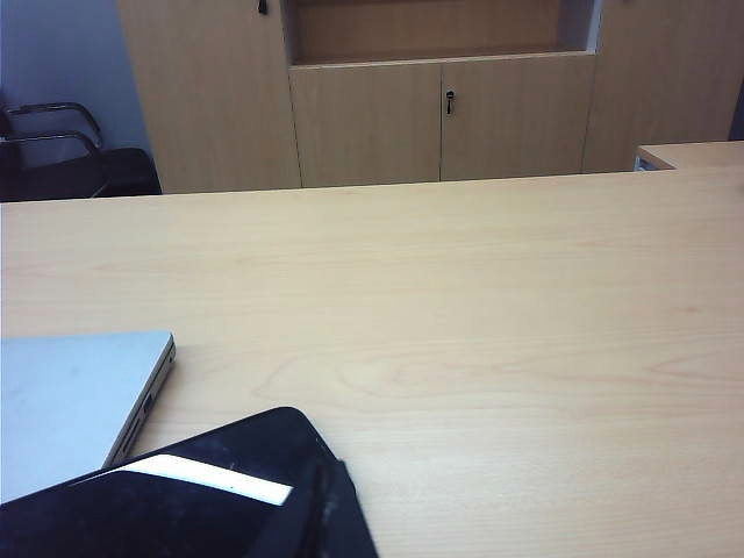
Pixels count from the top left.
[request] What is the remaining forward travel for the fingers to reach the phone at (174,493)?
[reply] Approximately 99 mm.
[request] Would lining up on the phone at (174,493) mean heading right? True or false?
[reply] False.
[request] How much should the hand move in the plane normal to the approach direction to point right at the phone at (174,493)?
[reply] 91 mm to the left and 139 mm down.
